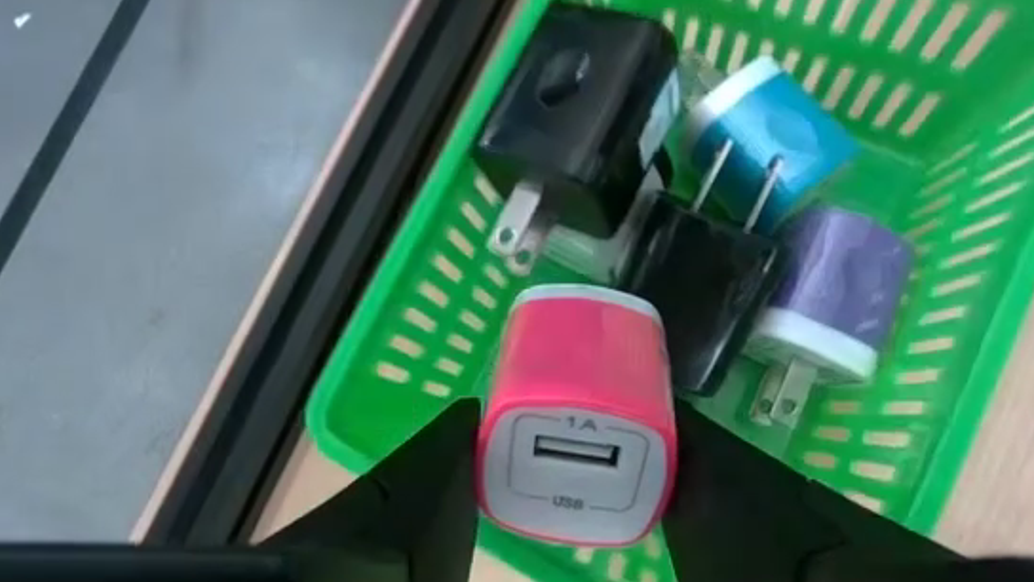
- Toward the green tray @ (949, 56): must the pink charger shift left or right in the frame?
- right
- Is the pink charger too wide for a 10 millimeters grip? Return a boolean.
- true
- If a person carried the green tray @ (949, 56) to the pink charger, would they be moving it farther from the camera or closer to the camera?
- closer
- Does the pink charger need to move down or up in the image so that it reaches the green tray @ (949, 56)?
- up
